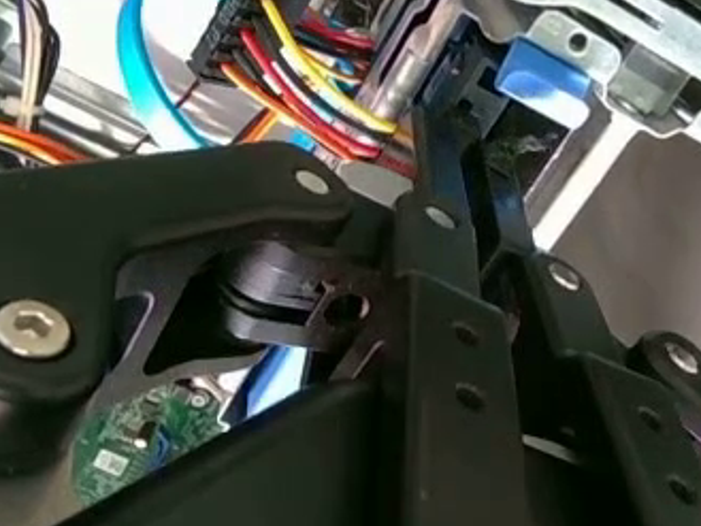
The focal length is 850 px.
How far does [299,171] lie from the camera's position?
112 mm

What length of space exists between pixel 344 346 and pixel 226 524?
4.5 centimetres

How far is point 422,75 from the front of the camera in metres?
0.16

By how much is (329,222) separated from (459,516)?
49 millimetres

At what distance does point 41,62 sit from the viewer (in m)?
0.25

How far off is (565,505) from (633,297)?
0.17 meters

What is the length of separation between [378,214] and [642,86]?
63 millimetres

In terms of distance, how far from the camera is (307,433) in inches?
3.17

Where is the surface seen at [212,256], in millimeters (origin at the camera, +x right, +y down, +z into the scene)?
(-16, -1, 99)

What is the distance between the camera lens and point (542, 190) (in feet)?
0.54

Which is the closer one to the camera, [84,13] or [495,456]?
[495,456]

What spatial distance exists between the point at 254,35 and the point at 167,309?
7.3 centimetres

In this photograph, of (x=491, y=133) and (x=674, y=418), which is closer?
(x=674, y=418)

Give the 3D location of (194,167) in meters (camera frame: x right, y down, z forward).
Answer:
(-0.019, -0.012, 0.102)

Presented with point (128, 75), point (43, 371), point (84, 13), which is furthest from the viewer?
point (84, 13)

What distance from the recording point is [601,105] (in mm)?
154

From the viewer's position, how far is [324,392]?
0.09 m

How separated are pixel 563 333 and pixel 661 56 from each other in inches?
2.62

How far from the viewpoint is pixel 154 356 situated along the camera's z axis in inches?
4.30

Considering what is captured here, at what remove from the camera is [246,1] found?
0.499ft

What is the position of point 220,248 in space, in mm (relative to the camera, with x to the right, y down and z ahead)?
(-15, -2, 99)

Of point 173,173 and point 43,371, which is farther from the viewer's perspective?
point 173,173

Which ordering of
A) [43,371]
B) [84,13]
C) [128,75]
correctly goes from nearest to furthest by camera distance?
[43,371] → [128,75] → [84,13]
